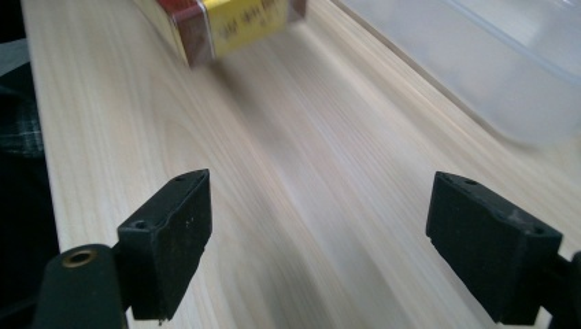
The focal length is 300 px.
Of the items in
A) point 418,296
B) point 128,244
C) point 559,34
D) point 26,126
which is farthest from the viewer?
point 26,126

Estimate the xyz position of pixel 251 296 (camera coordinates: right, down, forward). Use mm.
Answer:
(-16, 56, 125)

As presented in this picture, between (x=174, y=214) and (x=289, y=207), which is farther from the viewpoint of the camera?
(x=289, y=207)

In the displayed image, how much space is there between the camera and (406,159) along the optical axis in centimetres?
15.5

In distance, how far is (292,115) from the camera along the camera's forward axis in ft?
0.57

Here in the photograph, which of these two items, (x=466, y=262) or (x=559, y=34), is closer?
(x=466, y=262)

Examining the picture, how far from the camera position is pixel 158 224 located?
65mm

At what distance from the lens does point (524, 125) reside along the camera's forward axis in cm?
13.9

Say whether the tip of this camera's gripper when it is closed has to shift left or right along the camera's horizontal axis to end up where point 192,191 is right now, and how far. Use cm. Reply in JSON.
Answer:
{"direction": "left", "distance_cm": 3.6}

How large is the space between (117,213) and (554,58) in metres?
0.27

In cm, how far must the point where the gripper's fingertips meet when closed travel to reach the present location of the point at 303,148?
5.1

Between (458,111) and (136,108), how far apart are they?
0.623ft

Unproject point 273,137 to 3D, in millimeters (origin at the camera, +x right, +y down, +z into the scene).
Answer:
(-9, -15, 165)

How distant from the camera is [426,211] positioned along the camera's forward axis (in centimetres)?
14.1

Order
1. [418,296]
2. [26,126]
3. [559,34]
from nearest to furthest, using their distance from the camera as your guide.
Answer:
1. [418,296]
2. [559,34]
3. [26,126]

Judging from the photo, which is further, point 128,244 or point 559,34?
point 559,34

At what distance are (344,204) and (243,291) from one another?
0.198ft

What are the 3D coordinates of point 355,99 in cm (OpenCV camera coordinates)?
(3.9, -3.8, 17.7)

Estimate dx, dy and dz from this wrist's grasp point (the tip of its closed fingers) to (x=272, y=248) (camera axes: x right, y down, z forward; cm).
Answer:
(-1.7, 3.2, 2.3)

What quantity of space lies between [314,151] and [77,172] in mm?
128

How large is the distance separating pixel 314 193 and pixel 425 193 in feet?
0.18

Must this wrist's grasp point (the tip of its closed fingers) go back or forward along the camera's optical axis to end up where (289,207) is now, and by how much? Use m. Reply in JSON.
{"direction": "forward", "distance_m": 0.032}

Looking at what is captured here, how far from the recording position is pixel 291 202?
0.478 ft

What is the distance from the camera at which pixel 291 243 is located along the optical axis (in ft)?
0.45

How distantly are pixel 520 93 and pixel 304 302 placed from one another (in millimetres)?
130

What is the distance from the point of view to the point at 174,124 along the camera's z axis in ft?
0.57

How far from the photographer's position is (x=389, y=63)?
190 mm
